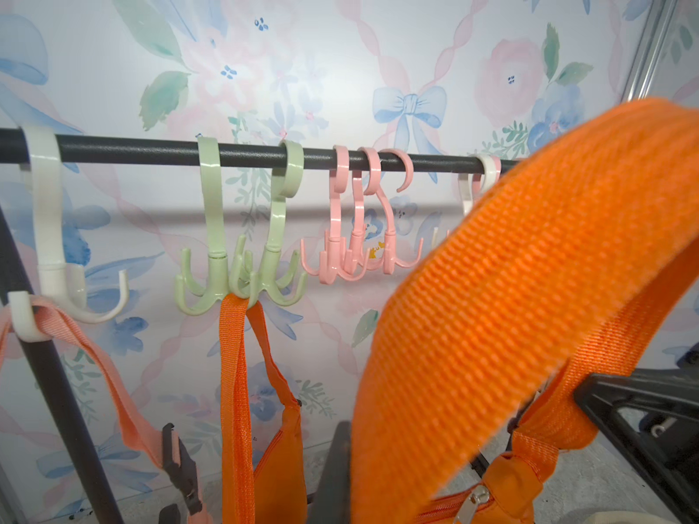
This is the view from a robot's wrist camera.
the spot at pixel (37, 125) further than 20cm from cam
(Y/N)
Y.
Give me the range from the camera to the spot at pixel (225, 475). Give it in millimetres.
250mm.
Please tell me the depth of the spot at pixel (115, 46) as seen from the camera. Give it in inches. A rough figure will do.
14in.
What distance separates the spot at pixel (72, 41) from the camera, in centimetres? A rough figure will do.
35cm.
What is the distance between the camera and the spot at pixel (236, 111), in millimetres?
423mm.
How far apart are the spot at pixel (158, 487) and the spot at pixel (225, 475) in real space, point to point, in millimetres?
460mm.
